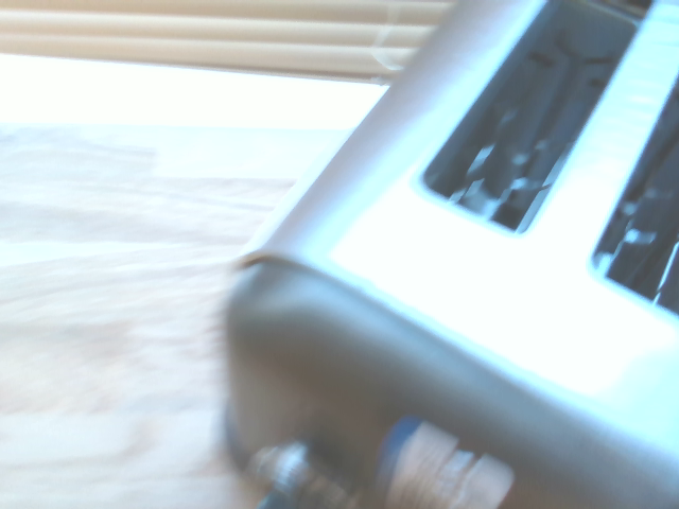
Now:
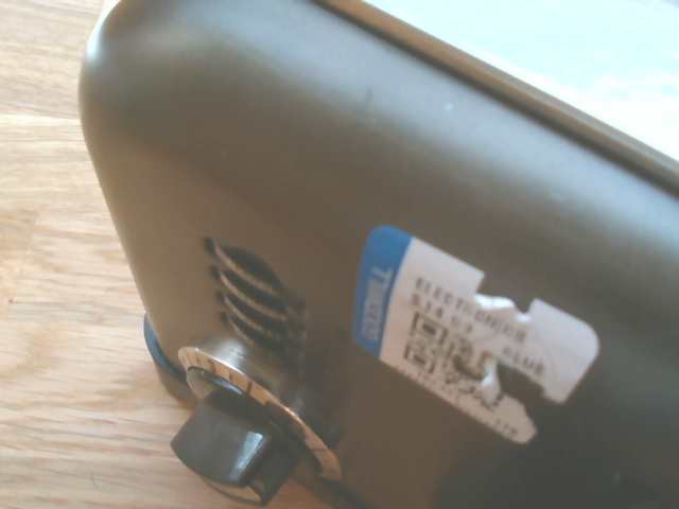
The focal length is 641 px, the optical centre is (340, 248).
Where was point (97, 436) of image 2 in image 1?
[192, 498]
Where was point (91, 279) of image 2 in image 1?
[174, 375]
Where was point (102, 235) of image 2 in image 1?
[180, 338]
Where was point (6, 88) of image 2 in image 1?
[91, 222]
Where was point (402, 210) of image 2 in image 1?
[416, 407]
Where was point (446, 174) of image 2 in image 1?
[437, 391]
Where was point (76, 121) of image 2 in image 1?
[149, 246]
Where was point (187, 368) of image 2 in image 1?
[269, 455]
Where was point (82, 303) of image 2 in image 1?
[169, 395]
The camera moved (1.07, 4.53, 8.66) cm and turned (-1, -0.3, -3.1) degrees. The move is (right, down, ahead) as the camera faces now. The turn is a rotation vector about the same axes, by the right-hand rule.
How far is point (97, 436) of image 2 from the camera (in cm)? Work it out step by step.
Match in image 1: (192, 498)
Lens distortion: small
Without the rotation = (192, 498) rotated by (1, 0.3, 3.1) degrees = (184, 477)
Shift in x = 184 - 97 = 87 px
Pixels from centre = 184 - 340 = -156 px
Depth = (focal length * move right - pixels from centre * move ahead) / shift = (641 * 1.07 - (-156) * 8.66) / 87 = (685.87 - (-1350.96)) / 87 = 2036.83 / 87 = 23.4 cm
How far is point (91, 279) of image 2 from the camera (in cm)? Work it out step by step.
Match in image 1: (174, 375)
Lens distortion: small
Without the rotation = (174, 375) rotated by (1, 0.3, 3.1) degrees = (172, 354)
Shift in x = 172 - 91 = 81 px
Pixels from centre = 172 - 340 = -168 px
Depth = (focal length * move right - pixels from centre * move ahead) / shift = (641 * 1.07 - (-168) * 8.66) / 81 = (685.87 - (-1454.88)) / 81 = 2140.75 / 81 = 26.4 cm
